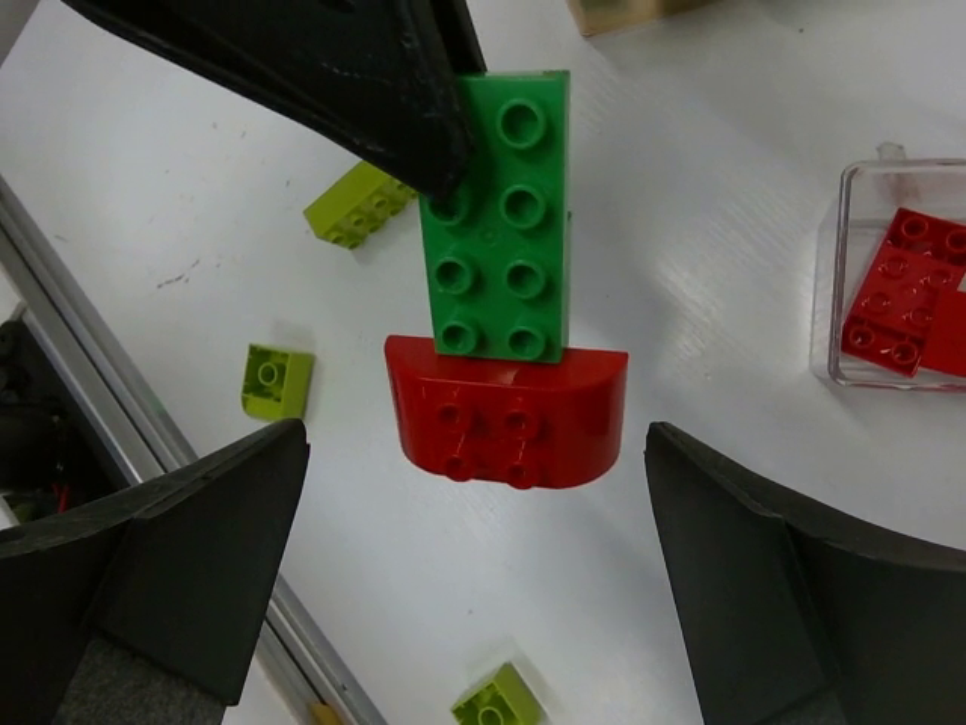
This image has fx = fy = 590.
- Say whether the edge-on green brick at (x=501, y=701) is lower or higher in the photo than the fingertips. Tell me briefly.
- In the photo, the edge-on green brick at (x=501, y=701) appears lower than the fingertips.
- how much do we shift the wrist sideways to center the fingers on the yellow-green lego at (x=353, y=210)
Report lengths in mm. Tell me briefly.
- 72 millimetres left, roughly.
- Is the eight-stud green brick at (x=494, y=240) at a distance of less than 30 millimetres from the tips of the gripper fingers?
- no
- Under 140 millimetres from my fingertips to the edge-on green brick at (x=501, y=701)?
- no
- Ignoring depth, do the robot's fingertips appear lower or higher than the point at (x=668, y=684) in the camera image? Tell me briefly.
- In the camera image, the robot's fingertips appear higher than the point at (x=668, y=684).
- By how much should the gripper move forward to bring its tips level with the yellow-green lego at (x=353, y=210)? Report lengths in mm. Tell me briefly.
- 185 millimetres ahead.
